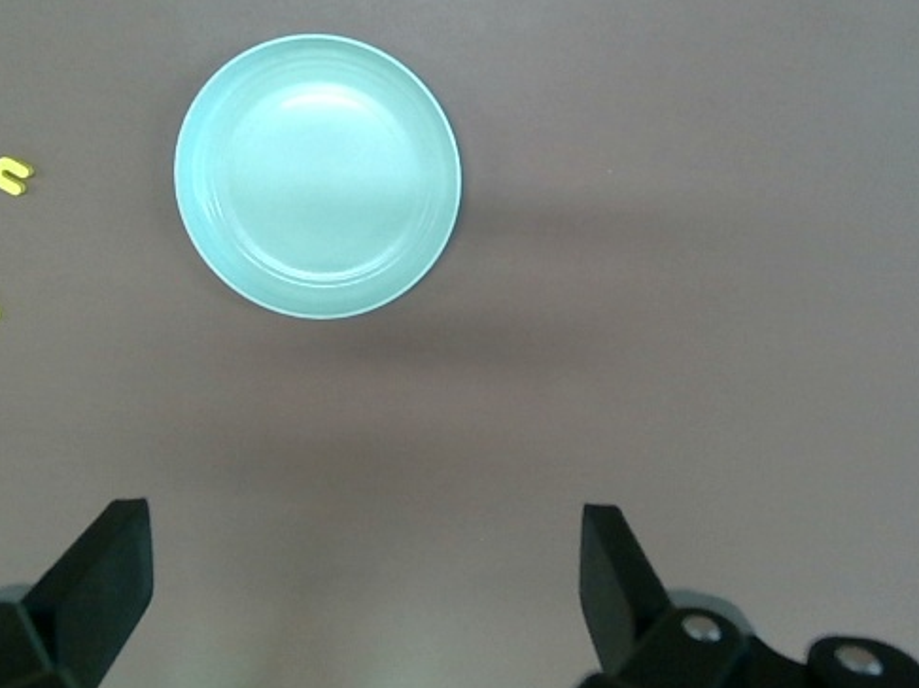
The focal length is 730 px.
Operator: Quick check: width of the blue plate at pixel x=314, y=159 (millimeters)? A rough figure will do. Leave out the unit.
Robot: 198
